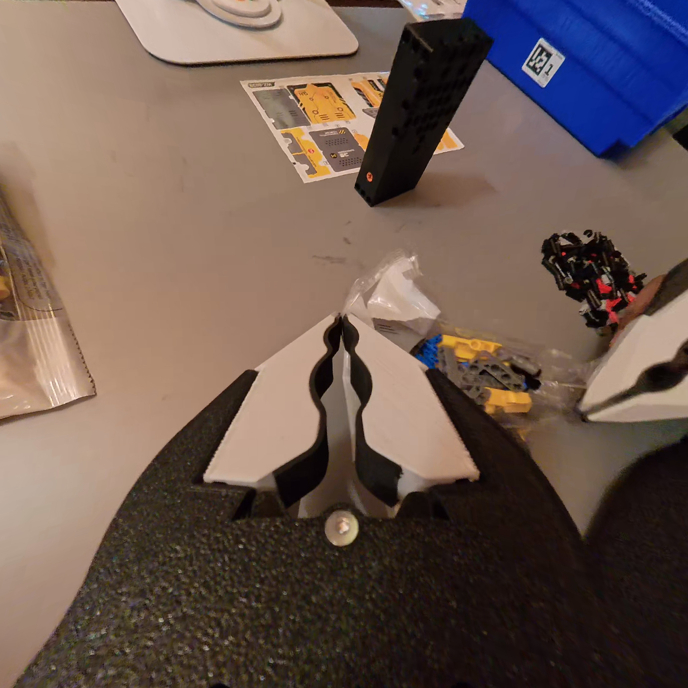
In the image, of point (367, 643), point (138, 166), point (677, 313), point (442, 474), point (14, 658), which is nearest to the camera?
point (367, 643)

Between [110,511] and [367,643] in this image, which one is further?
[110,511]

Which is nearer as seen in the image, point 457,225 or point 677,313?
point 677,313

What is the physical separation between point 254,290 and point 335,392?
3.43 inches

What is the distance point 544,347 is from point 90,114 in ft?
1.287

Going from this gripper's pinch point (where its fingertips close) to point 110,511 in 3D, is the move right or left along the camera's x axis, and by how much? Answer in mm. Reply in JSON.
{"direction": "left", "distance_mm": 110}

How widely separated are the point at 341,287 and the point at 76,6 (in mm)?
347

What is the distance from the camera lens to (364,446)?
71 millimetres

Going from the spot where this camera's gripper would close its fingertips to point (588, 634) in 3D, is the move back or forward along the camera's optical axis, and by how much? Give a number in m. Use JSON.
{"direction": "back", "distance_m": 0.111}

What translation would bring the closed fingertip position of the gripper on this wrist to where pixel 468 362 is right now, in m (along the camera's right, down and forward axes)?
(0.078, 0.026, 0.028)

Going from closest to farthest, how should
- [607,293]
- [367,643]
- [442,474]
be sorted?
[367,643] → [442,474] → [607,293]

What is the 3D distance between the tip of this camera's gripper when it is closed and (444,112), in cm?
16.9

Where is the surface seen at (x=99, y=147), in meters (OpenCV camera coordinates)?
(-0.175, -0.140, 0.207)

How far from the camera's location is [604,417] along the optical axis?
0.162m

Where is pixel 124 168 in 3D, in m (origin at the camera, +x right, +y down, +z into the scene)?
(-0.156, -0.125, 0.206)

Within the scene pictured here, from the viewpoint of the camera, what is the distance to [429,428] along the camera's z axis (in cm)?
7.6

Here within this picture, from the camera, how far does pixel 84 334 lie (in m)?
0.161

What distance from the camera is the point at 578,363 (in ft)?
0.759

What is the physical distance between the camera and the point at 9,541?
0.124 m

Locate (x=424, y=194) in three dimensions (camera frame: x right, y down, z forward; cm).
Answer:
(7.5, -14.0, 26.9)

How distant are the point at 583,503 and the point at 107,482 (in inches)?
11.07

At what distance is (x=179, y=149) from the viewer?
0.730 ft

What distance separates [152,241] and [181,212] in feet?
0.100

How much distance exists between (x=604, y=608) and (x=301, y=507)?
17.5 cm

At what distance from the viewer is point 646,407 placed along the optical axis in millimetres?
153

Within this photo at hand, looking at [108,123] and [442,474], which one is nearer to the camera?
[442,474]

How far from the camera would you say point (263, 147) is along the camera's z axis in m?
0.243
